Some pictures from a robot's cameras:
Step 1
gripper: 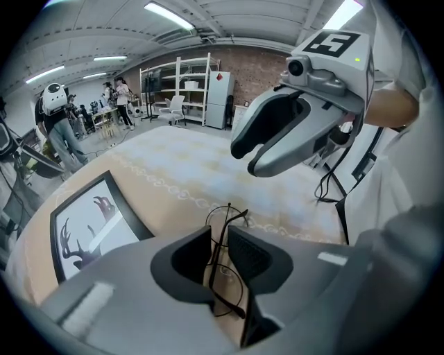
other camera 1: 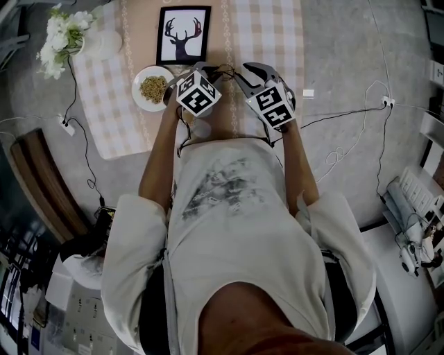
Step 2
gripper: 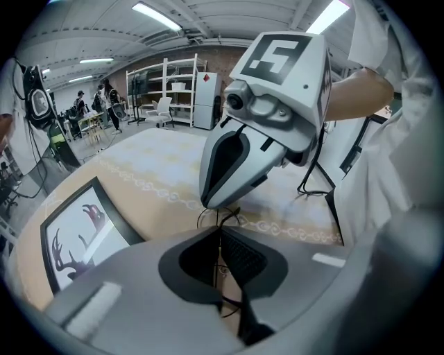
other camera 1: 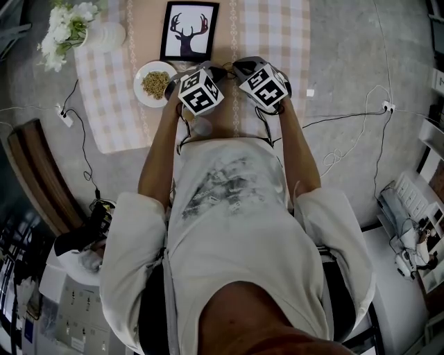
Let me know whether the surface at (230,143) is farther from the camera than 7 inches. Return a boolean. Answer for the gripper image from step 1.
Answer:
true
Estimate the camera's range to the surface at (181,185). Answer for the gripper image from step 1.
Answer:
6.6 inches
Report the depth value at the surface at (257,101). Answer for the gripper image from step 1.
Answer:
4.5 inches
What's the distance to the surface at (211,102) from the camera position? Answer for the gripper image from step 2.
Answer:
98.0 inches
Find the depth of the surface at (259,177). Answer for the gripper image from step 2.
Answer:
4.3 inches
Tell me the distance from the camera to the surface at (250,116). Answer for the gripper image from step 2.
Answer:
4.3 inches
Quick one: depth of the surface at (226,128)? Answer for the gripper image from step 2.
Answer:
5.2 inches
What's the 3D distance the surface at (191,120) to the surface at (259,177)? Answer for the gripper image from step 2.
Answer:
131.1 inches
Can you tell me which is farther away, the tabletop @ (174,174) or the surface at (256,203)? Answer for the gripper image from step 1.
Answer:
the tabletop @ (174,174)
